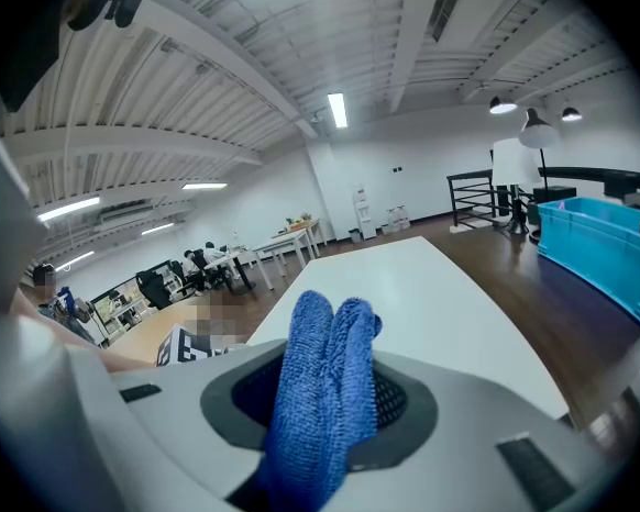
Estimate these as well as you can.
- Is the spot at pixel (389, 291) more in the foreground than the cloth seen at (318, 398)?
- nope
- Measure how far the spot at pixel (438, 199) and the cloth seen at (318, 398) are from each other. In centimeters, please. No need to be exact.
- 437 cm
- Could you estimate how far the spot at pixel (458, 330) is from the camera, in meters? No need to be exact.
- I'd say 0.24 m.
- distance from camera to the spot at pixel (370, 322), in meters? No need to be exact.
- Roughly 0.08 m.
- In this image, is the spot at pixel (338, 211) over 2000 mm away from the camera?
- yep
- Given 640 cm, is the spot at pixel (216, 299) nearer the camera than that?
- yep
